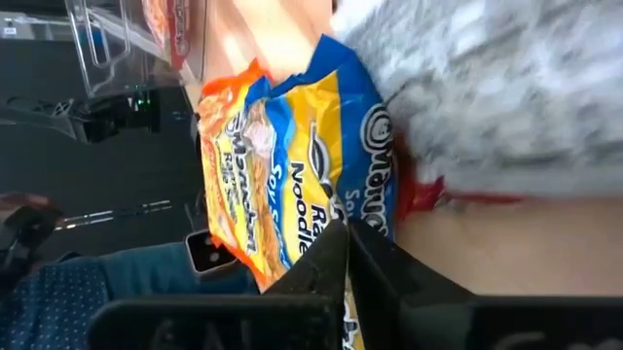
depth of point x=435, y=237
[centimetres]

Roughly 11.6 cm.

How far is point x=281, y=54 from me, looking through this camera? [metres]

Roughly 0.193 m.

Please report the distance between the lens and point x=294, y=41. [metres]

Roughly 0.178 m.

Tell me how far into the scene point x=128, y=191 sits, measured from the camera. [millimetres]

Roughly 2377 mm.

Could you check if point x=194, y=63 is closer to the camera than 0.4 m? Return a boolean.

True

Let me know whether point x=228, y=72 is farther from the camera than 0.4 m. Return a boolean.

False

